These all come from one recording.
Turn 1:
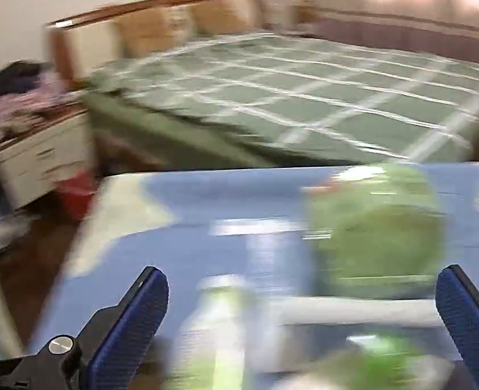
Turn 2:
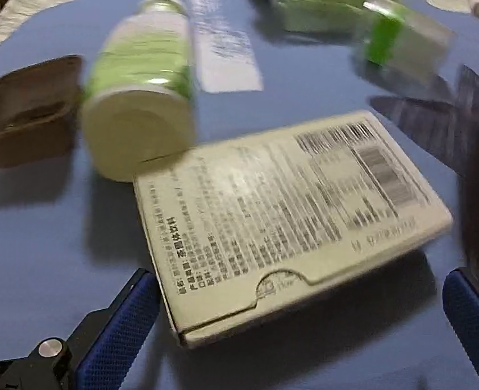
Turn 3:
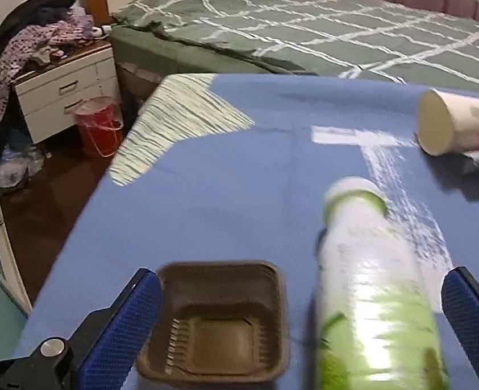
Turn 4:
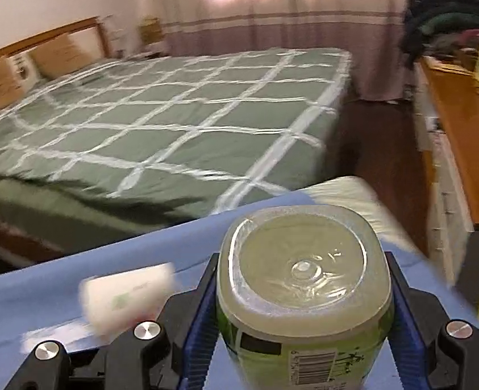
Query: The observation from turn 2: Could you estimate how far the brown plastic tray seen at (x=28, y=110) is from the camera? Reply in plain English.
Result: It's about 0.20 meters away.
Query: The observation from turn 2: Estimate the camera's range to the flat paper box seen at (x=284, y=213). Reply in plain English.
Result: 0.13 meters.
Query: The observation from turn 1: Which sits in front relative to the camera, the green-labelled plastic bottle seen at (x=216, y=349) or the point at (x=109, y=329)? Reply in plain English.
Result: It looks like the point at (x=109, y=329) is nearer.
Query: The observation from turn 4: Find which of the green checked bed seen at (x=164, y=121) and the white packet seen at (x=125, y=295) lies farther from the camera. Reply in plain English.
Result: Probably the green checked bed.
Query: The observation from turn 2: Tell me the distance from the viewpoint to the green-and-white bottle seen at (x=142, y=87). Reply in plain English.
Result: Roughly 0.13 meters from the viewpoint.
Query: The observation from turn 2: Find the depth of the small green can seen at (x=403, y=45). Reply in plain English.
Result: 0.22 meters from the camera.
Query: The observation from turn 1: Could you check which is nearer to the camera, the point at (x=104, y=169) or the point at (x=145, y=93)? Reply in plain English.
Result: The point at (x=145, y=93) sits closer.
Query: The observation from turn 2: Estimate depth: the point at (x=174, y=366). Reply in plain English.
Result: Looks like 0.12 meters.
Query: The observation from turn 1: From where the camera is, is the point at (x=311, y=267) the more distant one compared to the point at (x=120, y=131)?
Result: No
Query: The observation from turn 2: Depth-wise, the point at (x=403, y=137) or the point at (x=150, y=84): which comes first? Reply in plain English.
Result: The point at (x=150, y=84) is in front.
